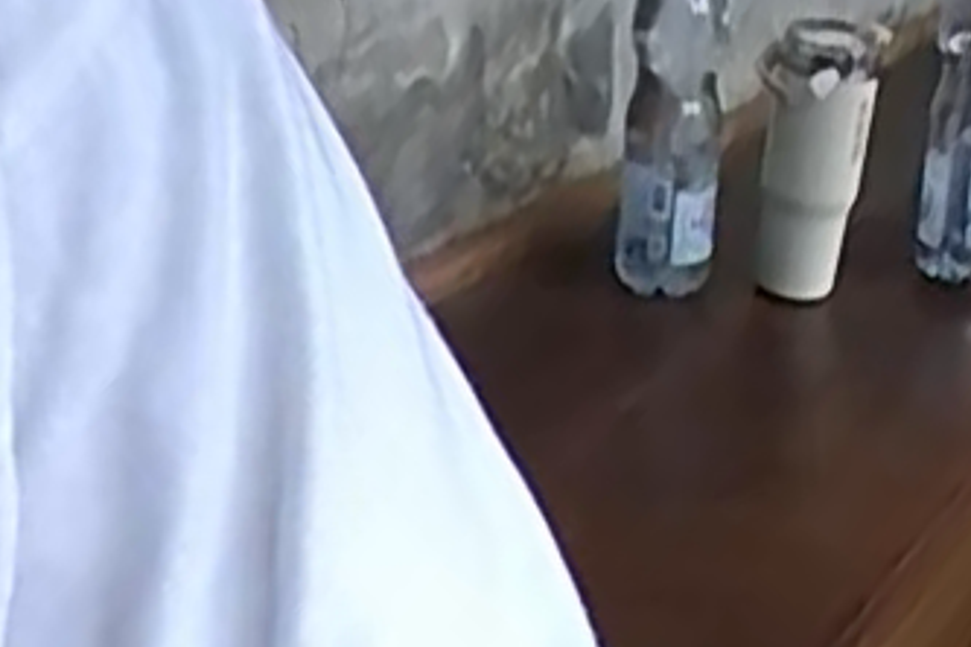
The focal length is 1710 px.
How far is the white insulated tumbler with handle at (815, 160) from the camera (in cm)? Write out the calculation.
Endpoints: (831, 17), (777, 298)
Physical size: about 26.5 cm
Size in pixels = sqrt((831 - 777)^2 + (298 - 17)^2) = 286 px
Distance = focal length * physical size / size in pixels = 1710 * 26.5 / 286 = 158.4 cm
